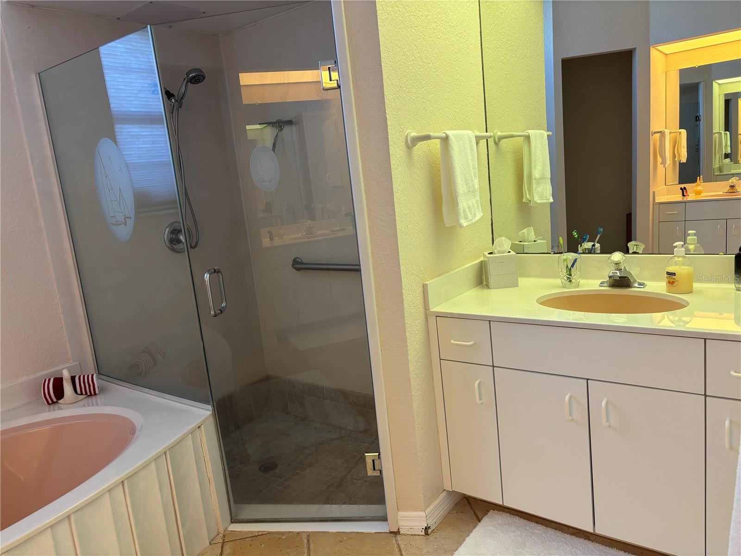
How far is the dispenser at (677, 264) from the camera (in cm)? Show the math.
Endpoints: (679, 241), (679, 294)
Real size ≈ 16.8 cm
Apparent size = 294 - 241 = 53 px
Focal length ≈ 560 px
Distance = focal length × real size / apparent size = 560 × 16.8 / 53 = 177.5 cm
